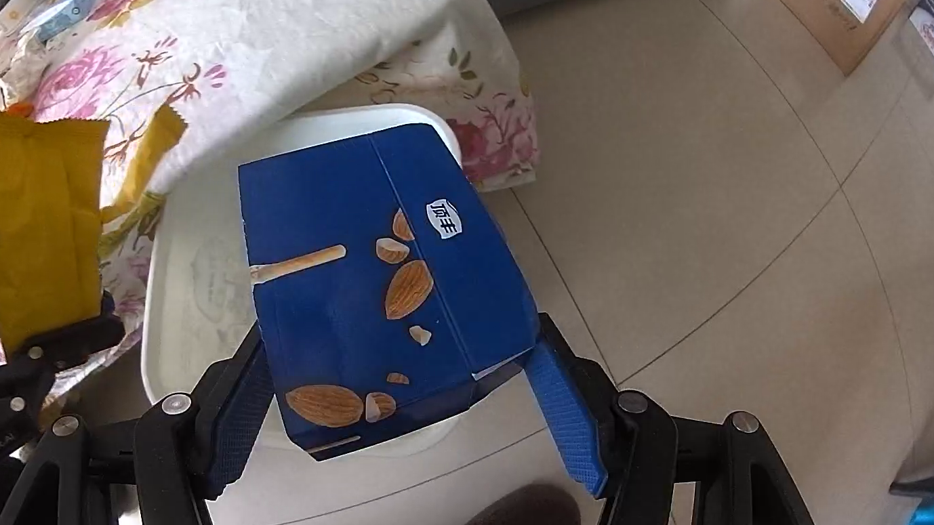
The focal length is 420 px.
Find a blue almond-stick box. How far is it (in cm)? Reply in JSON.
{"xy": [376, 279], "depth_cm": 10.7}
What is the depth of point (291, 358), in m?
0.095
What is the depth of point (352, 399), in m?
0.090
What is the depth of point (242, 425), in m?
0.080
